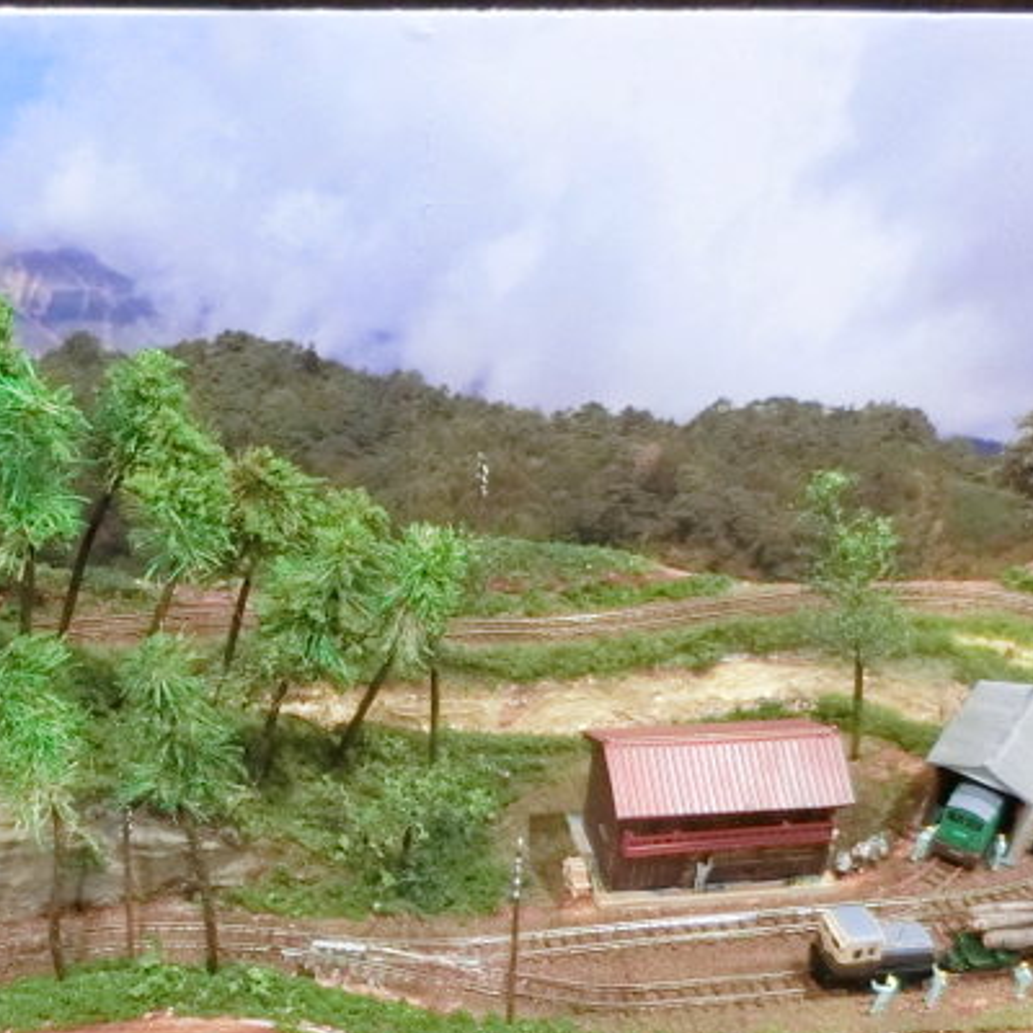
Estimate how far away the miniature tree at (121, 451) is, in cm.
80.4
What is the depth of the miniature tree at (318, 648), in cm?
79.7
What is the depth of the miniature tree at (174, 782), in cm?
70.5
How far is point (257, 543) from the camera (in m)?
0.794
